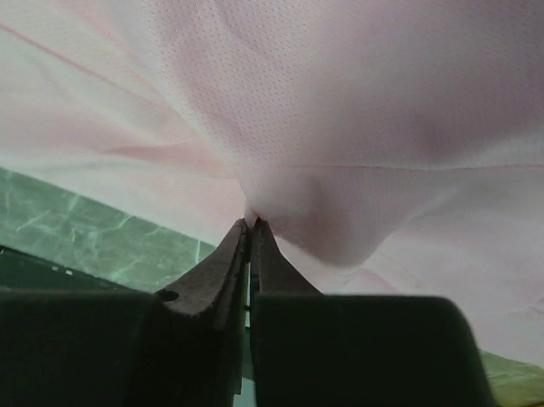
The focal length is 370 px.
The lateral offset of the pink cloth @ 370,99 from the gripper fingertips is 4 cm to the right.
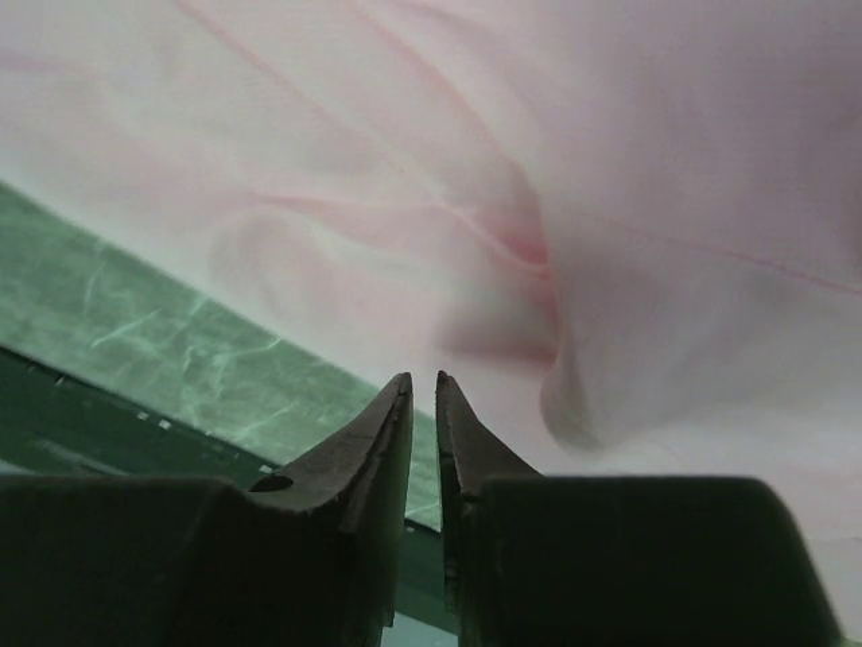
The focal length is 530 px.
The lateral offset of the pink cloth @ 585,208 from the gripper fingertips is 4 cm to the right.
